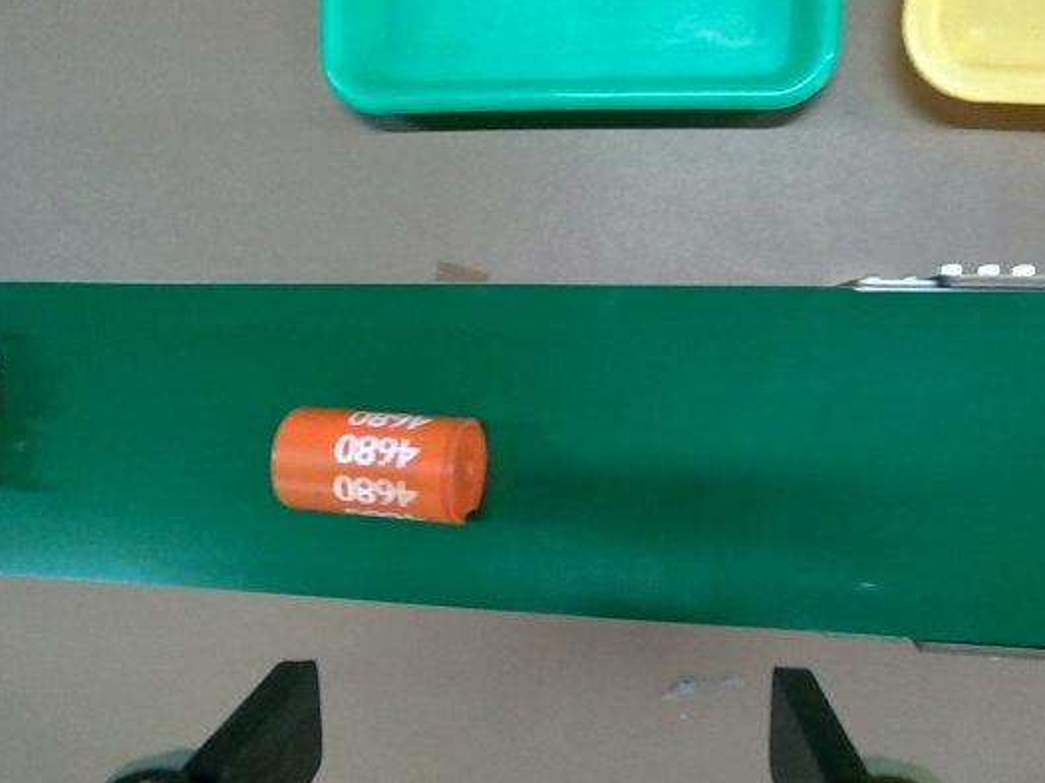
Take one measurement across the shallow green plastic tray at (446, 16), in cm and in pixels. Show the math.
Actual size ≈ 25.0 cm
Edge pixels: (322, 19), (839, 19)
Size in pixels = 839 - 322 = 517 px
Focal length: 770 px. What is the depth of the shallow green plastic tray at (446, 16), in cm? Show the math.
Depth = focal length × actual size / size in pixels = 770 × 25.0 / 517 = 37.2 cm
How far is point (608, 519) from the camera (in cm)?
34.1
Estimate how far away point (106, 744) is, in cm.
47.9
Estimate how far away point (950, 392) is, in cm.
31.7
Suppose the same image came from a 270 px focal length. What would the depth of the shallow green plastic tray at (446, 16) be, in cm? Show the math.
Depth = focal length × actual size / size in pixels = 270 × 25.0 / 517 = 13.1 cm
